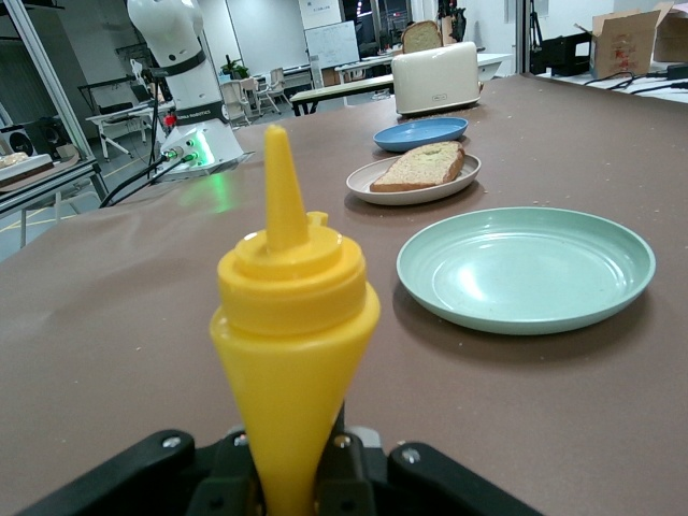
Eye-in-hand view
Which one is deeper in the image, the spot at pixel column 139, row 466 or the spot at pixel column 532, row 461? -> The spot at pixel column 532, row 461
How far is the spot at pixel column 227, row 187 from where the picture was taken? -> Approximately 0.830 m
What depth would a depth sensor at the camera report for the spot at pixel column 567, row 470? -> Approximately 0.206 m
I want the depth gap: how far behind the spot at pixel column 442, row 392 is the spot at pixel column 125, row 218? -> Approximately 0.503 m
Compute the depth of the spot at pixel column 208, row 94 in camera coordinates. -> Approximately 1.003 m
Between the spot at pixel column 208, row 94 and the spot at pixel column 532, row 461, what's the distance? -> Approximately 1.033 m
